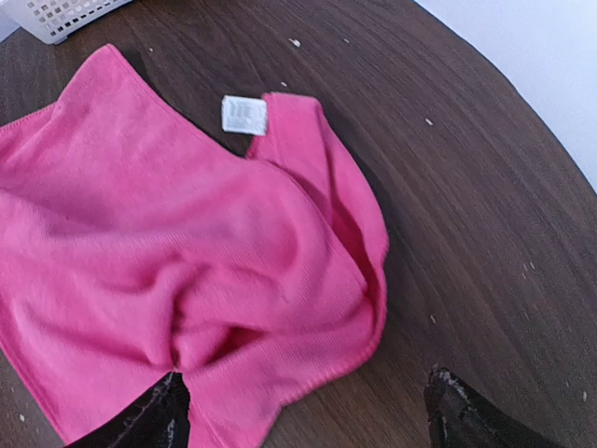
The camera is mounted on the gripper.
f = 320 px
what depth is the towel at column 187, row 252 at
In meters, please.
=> 0.161
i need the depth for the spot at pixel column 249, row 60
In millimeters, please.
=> 247
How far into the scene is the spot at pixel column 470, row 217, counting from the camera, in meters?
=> 0.211
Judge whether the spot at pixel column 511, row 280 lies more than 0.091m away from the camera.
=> yes
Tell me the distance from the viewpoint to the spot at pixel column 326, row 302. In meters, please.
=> 0.159
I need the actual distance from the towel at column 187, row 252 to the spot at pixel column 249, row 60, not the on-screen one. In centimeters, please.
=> 17.9
